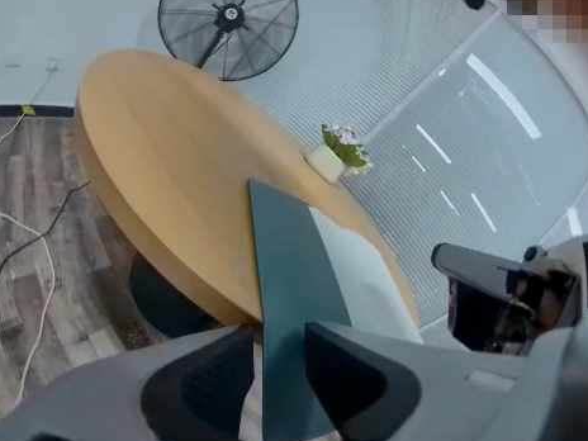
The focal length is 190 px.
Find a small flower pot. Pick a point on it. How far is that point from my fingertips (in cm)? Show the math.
Where the fingertips would meet: pixel (291, 319), depth ≈ 11.0 cm
Small flower pot: pixel (325, 162), depth ≈ 54.3 cm
Forward = object depth - fingertip depth = 54.3 - 11.0 = 43.3 cm
Right of the fingertips ≈ 13.0 cm
Down from the fingertips ≈ -25.9 cm
Straight-line distance = √(forward² + right² + down²) = √(43.3² + 13.0² + (-25.9)²) = 52.1 cm
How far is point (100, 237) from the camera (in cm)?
66.2
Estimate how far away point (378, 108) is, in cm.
85.1
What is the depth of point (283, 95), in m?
1.055
